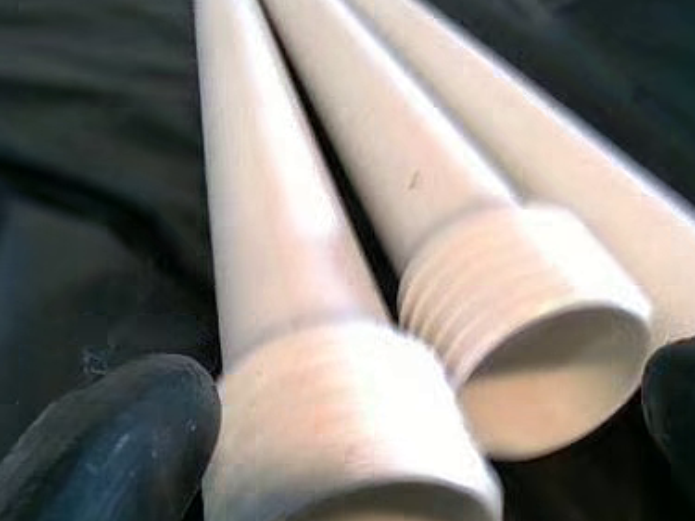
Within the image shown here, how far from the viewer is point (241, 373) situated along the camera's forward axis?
11.8 centimetres

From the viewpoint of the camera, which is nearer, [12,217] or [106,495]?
[106,495]

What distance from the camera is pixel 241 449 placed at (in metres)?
0.106

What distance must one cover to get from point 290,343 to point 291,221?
0.144 ft

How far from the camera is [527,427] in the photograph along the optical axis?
13.2cm

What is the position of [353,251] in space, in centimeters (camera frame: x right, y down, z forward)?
(0.1, -0.2, 15.1)

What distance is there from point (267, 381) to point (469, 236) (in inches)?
1.95

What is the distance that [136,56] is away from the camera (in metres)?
0.321

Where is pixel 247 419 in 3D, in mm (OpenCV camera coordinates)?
(-15, 23, 109)

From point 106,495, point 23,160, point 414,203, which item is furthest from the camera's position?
point 23,160

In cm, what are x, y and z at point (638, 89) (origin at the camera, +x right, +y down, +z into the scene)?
(11.4, -6.7, 29.5)

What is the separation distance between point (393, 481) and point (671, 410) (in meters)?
0.037

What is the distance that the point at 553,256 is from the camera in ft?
0.425

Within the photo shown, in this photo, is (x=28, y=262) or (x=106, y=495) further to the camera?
(x=28, y=262)

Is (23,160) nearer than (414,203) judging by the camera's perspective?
No

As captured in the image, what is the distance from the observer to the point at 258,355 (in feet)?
0.394

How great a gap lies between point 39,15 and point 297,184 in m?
0.246

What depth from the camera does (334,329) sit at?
0.391ft

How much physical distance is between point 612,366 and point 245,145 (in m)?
0.107

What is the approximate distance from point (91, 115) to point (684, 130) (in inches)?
8.17

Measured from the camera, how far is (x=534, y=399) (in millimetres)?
133

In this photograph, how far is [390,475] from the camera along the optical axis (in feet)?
0.311

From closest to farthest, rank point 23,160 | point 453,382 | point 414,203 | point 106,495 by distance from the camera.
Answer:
1. point 106,495
2. point 453,382
3. point 414,203
4. point 23,160
